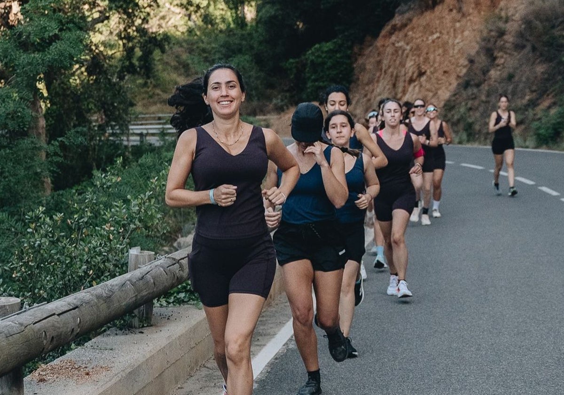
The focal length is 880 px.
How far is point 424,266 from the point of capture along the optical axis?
34.7 ft

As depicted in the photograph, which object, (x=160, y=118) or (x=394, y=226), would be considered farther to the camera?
(x=160, y=118)

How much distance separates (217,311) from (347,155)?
8.60 feet

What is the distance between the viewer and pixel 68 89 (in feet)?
77.5

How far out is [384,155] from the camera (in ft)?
26.5

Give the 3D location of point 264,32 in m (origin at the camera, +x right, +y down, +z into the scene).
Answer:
(-1.07, -10.03, 53.84)

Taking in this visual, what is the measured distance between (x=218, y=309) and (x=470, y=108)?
33602 mm

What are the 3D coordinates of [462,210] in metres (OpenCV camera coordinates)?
(3.14, 0.23, 15.39)

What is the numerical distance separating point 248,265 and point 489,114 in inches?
1266

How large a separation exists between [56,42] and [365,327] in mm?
10107

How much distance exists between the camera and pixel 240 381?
4504 mm

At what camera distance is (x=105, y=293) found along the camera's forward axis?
523cm

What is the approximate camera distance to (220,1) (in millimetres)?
29266

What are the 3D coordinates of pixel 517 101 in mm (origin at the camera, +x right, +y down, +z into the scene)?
(9106, -3713, 34156)

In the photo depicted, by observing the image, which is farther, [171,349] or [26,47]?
[26,47]

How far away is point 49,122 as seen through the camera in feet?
76.9

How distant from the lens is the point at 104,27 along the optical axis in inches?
957

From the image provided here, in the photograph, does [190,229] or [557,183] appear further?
[557,183]

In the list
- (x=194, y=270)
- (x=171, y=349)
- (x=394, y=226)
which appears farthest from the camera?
(x=394, y=226)

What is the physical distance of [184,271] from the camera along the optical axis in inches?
255

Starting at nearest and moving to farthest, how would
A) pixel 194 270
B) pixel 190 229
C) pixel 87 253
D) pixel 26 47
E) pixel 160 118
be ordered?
pixel 194 270
pixel 87 253
pixel 190 229
pixel 26 47
pixel 160 118

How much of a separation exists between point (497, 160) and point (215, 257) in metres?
12.8

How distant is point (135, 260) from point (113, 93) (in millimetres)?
19629
